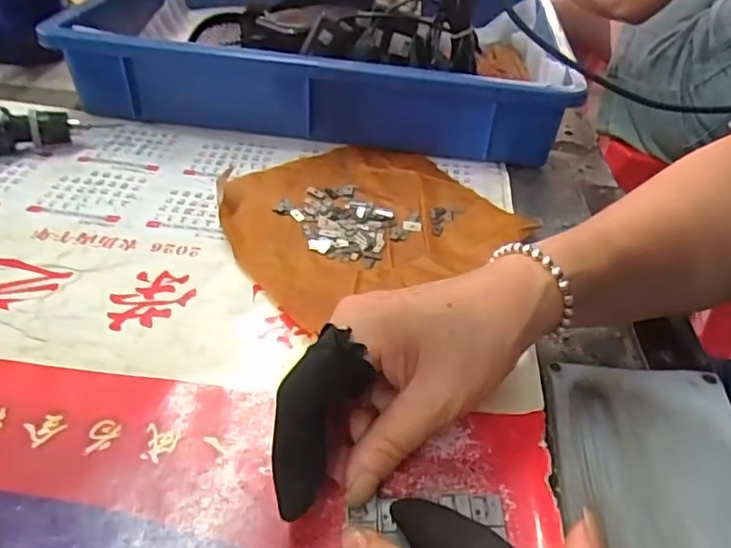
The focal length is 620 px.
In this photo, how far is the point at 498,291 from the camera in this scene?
0.274 m

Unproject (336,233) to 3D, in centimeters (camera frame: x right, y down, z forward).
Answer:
(-2.0, -2.8, 42.6)

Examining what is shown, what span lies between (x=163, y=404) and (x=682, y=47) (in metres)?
0.831

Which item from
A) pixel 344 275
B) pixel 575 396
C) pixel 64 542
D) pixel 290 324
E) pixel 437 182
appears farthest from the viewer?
pixel 437 182

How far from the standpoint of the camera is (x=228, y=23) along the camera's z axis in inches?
25.77

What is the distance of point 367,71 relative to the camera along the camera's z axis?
0.465 metres

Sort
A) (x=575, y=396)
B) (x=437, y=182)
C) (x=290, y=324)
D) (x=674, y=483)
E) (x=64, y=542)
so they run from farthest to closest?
(x=437, y=182), (x=290, y=324), (x=575, y=396), (x=674, y=483), (x=64, y=542)

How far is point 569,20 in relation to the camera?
3.270 ft

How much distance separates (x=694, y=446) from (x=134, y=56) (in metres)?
0.475

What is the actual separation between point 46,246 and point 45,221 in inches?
1.17

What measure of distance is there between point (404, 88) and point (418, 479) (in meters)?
0.304

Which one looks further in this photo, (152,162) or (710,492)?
(152,162)

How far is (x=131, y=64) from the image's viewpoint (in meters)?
0.505

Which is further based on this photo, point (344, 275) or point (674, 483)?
point (344, 275)

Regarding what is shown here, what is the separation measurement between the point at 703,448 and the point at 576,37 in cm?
93.7

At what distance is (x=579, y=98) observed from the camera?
45.9cm

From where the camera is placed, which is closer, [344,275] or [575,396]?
[575,396]

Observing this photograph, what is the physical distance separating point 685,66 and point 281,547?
828 mm

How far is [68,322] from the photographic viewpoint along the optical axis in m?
0.348

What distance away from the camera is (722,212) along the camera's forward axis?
314mm

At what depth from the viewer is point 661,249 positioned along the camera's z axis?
0.991 feet

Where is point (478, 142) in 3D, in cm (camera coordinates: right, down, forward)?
(9.5, -11.1, 50.9)

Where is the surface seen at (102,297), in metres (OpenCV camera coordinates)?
(-0.153, 0.013, 0.366)
